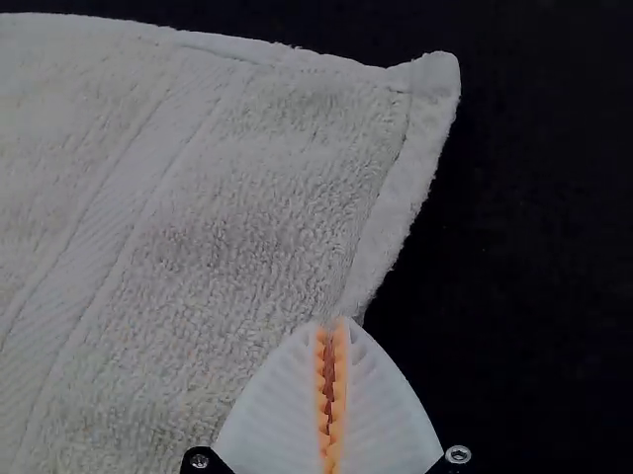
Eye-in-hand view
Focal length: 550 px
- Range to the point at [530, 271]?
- ~13.6 centimetres
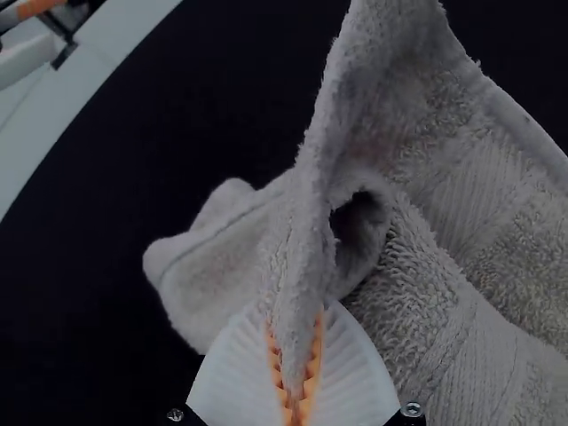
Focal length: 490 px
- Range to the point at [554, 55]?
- ~23.5 centimetres
